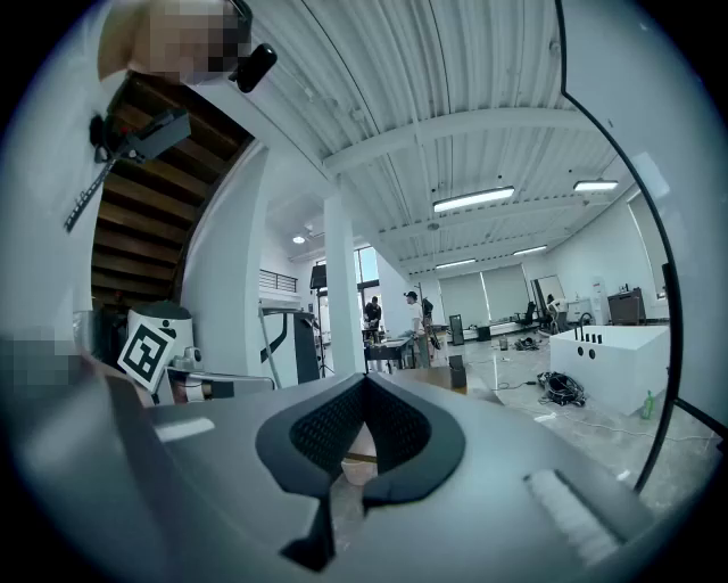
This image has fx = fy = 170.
**Question:** Please report the distance between the lens and point (x=413, y=248). I need it in meters.
**Answer:** Around 4.25 m.

**Question:** In the actual world, point (x=443, y=319) is how far from point (x=217, y=321) (meters)?
**Answer:** Around 5.52 m.

**Question:** please estimate depth for point (x=499, y=279)
I need it in meters.
**Answer:** Around 4.44 m.

**Question:** i need the depth for point (x=520, y=312)
I need it in meters.
**Answer:** Around 4.07 m.

